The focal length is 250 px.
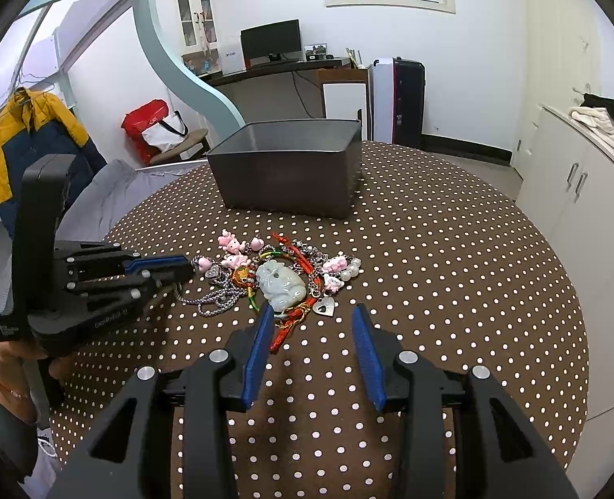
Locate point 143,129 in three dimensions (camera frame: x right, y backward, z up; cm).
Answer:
(-110.0, -127.5, 80.1)

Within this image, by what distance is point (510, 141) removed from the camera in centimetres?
155.2

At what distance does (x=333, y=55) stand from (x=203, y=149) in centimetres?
126.5

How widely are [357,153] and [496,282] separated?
0.572ft

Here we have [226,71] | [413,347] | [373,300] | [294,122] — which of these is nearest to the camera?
[413,347]

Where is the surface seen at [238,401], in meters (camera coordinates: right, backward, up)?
(-0.020, -0.062, -0.044)

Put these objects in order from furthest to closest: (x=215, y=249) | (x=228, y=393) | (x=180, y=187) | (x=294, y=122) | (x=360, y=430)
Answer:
1. (x=180, y=187)
2. (x=294, y=122)
3. (x=215, y=249)
4. (x=360, y=430)
5. (x=228, y=393)

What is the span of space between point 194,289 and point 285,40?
2124mm

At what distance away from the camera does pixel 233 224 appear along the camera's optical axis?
0.244m

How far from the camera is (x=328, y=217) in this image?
0.767 ft

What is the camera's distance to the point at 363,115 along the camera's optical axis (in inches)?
54.10

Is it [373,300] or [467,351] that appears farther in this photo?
[373,300]

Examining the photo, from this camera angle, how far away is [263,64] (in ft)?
5.306

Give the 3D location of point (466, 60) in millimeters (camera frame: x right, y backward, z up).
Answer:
(1257, -1244, 1504)

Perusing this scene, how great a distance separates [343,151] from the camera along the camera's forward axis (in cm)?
18.4

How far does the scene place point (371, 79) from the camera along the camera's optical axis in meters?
1.253

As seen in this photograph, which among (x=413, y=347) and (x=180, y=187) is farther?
(x=180, y=187)

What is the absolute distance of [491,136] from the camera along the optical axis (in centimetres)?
161.2

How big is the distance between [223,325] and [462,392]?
15.1 centimetres

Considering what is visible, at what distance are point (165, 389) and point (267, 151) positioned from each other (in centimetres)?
19.0

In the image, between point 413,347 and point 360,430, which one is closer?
point 360,430

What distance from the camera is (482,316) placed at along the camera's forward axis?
0.458 feet

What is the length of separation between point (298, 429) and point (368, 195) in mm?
220
